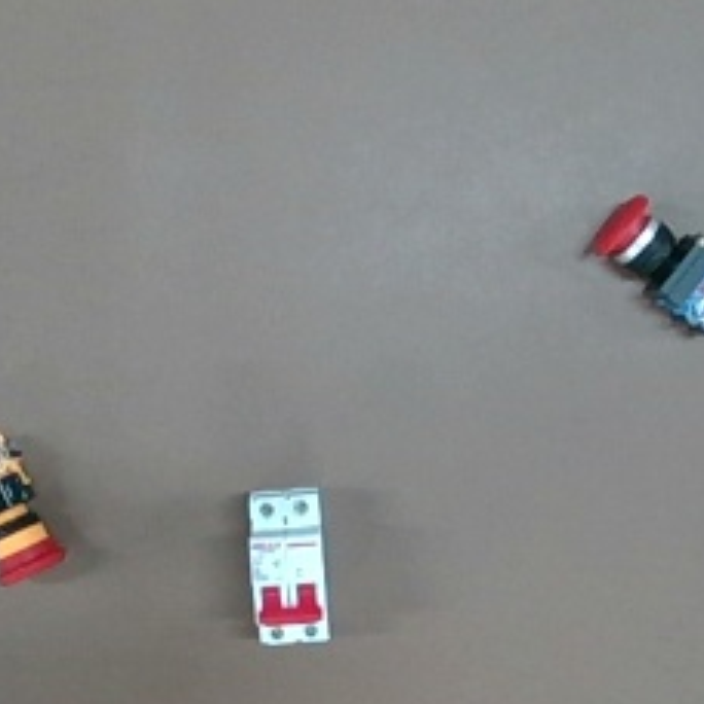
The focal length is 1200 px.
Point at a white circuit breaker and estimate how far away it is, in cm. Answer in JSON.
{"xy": [285, 517], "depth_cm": 60.7}
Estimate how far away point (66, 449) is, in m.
0.64
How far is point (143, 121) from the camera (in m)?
0.63
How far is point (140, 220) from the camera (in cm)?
63.2
